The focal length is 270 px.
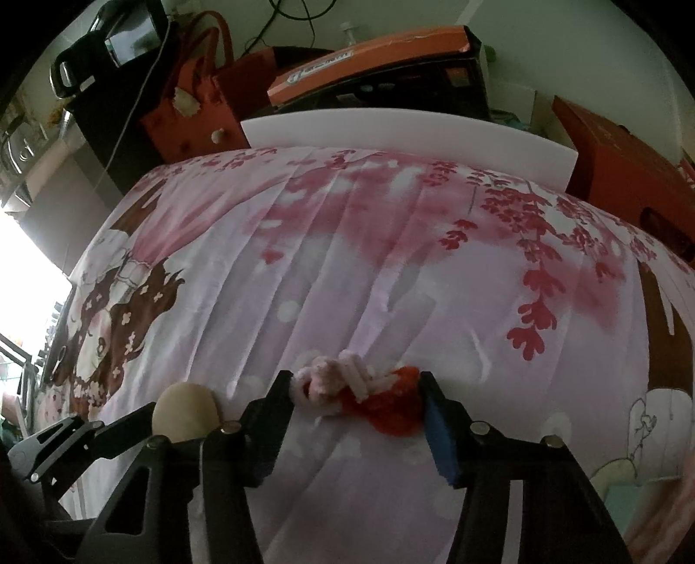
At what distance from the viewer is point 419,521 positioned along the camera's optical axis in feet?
0.281

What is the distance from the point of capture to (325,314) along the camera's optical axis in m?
0.146

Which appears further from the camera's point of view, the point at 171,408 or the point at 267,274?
the point at 267,274

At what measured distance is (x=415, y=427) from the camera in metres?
0.105

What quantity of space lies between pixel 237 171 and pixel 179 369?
0.742 ft

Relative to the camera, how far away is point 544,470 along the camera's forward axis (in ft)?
0.168

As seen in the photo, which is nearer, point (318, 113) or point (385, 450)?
point (385, 450)

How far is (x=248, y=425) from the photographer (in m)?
0.078

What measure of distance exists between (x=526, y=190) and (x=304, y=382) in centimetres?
22.3

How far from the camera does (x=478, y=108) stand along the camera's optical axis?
0.216m

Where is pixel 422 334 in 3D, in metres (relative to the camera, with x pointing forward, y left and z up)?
(0.131, -0.036, -0.014)

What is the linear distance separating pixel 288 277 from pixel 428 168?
15.4cm

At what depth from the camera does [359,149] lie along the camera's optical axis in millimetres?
240

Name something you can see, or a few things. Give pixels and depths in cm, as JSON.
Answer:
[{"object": "red-and-pink plush toy", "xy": [369, 393], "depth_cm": 10.2}]

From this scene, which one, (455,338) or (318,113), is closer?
(455,338)

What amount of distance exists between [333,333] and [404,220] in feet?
0.301

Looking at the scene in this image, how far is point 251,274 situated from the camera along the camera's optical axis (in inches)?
6.65

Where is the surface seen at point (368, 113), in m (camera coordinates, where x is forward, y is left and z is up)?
(0.218, -0.017, 0.195)
